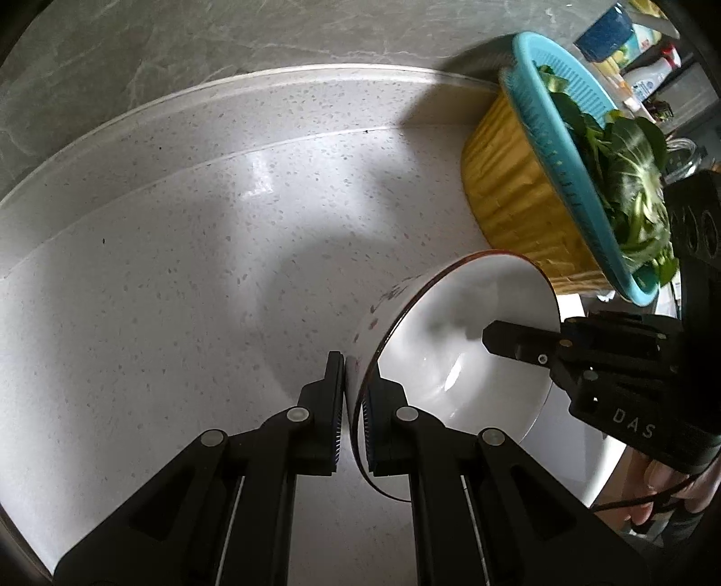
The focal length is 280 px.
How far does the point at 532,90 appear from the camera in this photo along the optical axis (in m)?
0.123

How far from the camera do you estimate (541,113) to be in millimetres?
123

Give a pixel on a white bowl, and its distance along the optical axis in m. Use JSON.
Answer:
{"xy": [464, 343], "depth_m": 0.171}

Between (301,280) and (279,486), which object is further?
(301,280)

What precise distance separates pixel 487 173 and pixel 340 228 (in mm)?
149

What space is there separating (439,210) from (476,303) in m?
0.113

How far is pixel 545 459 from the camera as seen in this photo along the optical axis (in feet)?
0.753

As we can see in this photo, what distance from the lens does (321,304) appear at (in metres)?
0.196

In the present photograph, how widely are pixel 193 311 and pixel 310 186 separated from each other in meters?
0.129

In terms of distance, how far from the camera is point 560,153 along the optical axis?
0.118 metres

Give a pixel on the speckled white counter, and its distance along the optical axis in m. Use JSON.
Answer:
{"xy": [180, 293], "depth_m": 0.168}

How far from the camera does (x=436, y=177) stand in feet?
0.819

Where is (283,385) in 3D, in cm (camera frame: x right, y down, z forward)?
(-4.7, 6.1, 17.7)

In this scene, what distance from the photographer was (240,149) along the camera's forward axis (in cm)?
19.1

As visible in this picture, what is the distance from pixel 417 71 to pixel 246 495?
10.84 inches

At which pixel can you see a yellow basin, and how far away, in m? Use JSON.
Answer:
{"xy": [514, 189], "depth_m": 0.195}

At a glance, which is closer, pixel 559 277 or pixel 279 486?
pixel 279 486

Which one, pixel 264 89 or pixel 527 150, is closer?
pixel 264 89

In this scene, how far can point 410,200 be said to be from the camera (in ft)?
0.770

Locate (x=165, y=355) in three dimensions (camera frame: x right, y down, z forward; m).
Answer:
(-0.128, 0.042, 0.156)
